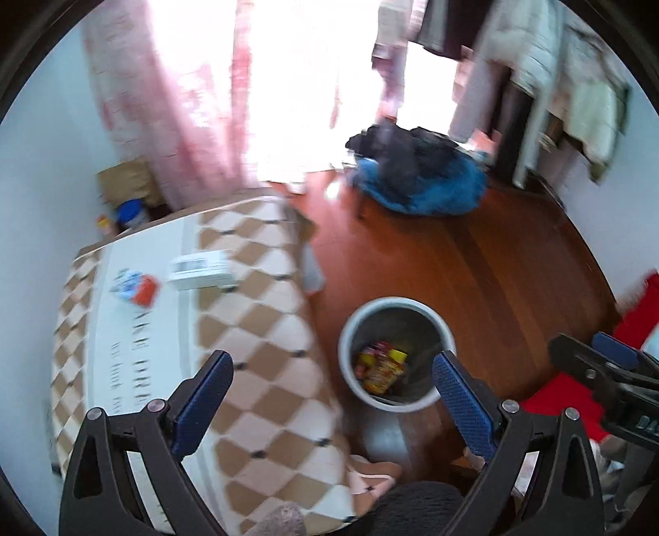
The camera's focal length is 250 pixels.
1. Estimate the distance from the camera to pixel 519,182.
It's 80.3 centimetres away.
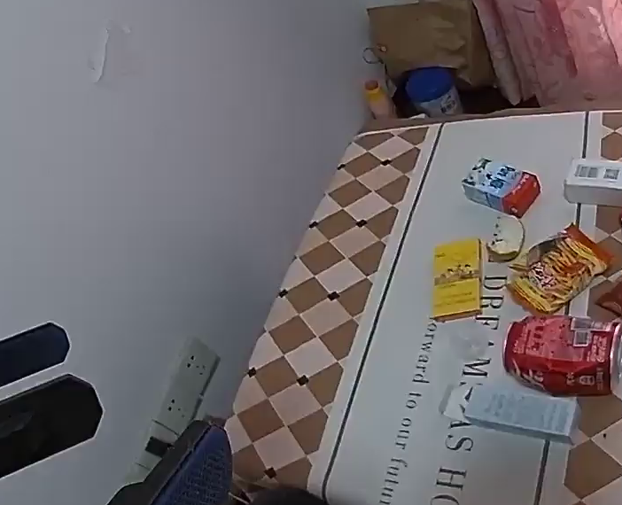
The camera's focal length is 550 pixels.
2. Estimate the distance from the camera to pixel 443,302.
It's 60.9 centimetres away.
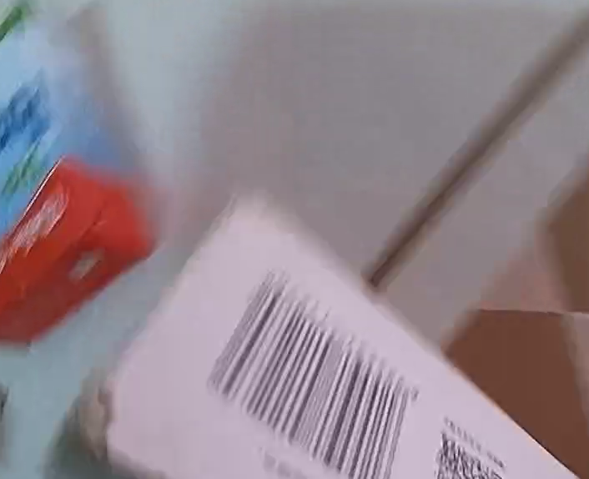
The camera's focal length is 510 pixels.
3. Estimate the distance from the camera to pixel 472,302.
It's 11.8 centimetres away.
